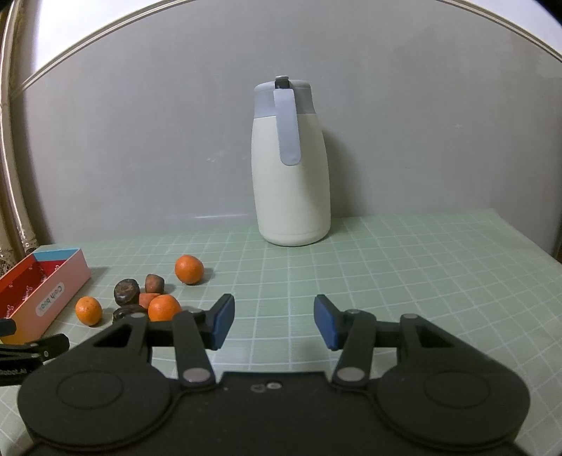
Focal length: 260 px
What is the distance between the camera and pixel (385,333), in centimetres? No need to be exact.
9 cm.
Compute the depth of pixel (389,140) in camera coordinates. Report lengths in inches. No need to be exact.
18 in.
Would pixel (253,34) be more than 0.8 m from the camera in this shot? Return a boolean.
False
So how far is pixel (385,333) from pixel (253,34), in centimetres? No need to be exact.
54 cm.
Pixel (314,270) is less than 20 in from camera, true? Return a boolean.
True
